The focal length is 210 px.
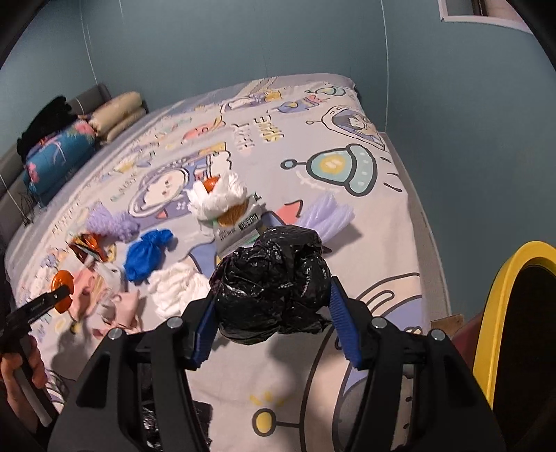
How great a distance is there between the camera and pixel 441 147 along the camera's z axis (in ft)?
2.001

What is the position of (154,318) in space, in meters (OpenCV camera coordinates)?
(-0.146, 0.110, 0.207)

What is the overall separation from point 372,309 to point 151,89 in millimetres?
2195

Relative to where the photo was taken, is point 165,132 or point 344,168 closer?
point 344,168

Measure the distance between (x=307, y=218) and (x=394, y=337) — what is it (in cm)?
17.7

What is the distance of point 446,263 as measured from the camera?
595mm

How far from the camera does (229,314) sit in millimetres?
93

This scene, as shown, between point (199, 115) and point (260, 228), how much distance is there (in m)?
0.794

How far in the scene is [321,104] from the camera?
0.587m

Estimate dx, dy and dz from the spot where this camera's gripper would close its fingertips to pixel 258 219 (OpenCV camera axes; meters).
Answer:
(-0.024, -0.044, 0.124)

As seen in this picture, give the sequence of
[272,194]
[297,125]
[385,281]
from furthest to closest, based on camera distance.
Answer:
[297,125]
[272,194]
[385,281]

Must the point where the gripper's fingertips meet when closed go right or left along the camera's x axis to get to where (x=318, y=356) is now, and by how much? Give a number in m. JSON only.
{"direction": "right", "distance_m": 0.035}

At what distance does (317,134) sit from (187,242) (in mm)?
346

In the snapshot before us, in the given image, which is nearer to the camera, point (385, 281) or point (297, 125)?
point (385, 281)

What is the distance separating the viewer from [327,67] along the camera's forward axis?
115.0cm

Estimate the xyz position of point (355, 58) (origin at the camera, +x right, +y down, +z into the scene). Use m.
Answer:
(0.529, -1.139, 1.047)

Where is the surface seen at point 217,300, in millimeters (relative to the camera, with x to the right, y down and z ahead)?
(-29, 36, 96)

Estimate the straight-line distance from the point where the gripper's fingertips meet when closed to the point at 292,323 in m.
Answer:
0.031

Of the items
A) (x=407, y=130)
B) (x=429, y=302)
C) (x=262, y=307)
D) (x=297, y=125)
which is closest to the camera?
(x=262, y=307)

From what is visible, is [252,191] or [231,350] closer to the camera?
[231,350]

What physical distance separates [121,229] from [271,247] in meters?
0.337

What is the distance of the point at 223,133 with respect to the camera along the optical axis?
54.9 cm

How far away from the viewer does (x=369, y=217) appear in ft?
0.847

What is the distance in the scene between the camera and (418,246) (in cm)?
72.1

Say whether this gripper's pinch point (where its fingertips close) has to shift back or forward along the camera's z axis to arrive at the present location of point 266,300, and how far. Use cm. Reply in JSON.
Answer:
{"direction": "back", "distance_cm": 3.5}

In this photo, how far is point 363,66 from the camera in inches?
42.24

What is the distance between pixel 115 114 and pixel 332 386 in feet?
6.470
